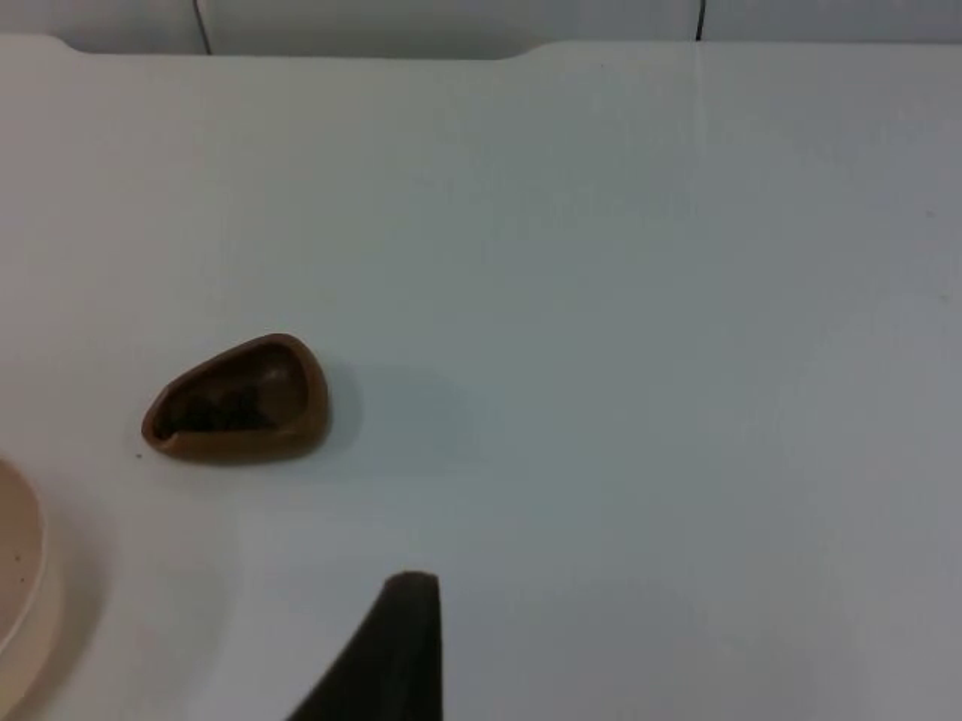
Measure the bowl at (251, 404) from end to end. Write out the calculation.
Actual size ≈ 9.3 cm
Edges: (145, 416), (326, 388)
Size in pixels = √((326 - 145)² + (416 - 388)²) = 183 px
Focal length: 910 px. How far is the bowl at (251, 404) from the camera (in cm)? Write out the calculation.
Depth = focal length · actual size / size in pixels = 910 · 9.3 / 183 = 46.2 cm
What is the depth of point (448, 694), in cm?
39.3
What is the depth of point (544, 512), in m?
0.45
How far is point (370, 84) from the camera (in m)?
0.70
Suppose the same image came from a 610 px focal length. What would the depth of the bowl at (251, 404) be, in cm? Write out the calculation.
Depth = focal length · actual size / size in pixels = 610 · 9.3 / 183 = 31.0 cm
